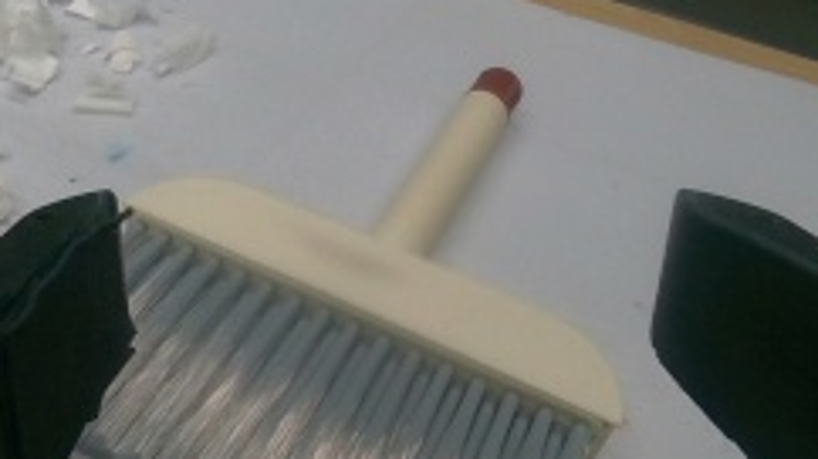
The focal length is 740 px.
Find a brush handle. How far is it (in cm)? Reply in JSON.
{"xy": [420, 207], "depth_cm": 27.3}
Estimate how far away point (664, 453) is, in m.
0.22
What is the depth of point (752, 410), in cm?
8.1
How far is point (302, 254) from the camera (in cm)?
22.7
